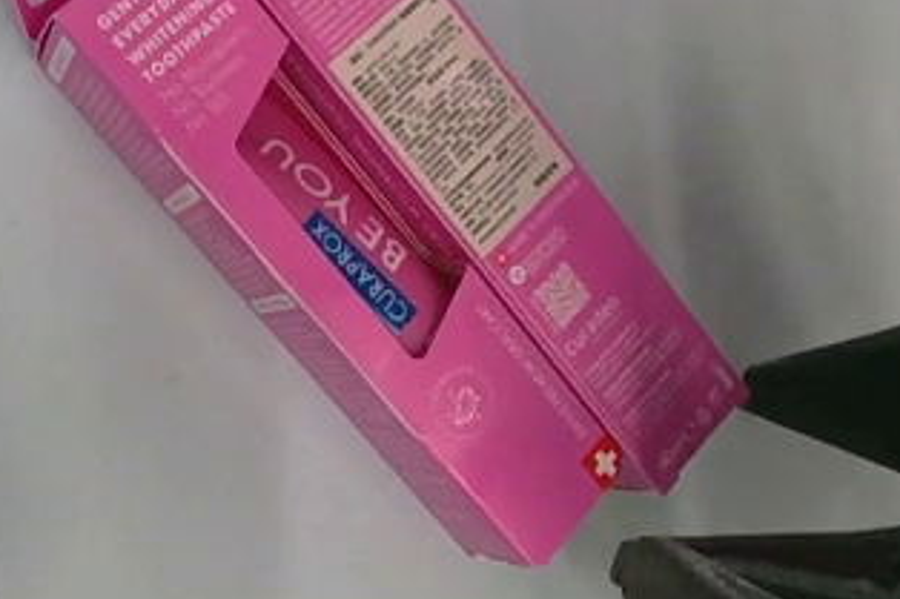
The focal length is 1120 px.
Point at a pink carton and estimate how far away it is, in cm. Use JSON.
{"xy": [431, 118], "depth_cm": 24.5}
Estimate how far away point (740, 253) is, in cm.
32.0
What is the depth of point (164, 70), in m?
0.223
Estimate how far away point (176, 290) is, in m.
0.256
